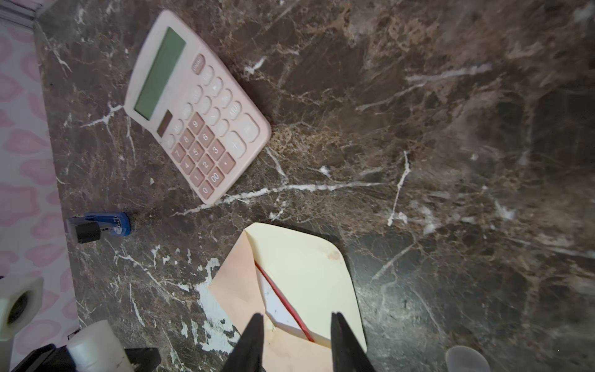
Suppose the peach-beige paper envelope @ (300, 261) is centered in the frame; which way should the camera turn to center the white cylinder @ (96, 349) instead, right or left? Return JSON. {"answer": "left"}
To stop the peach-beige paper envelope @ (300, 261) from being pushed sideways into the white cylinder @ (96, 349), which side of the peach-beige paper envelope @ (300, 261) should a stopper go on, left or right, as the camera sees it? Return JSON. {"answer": "left"}
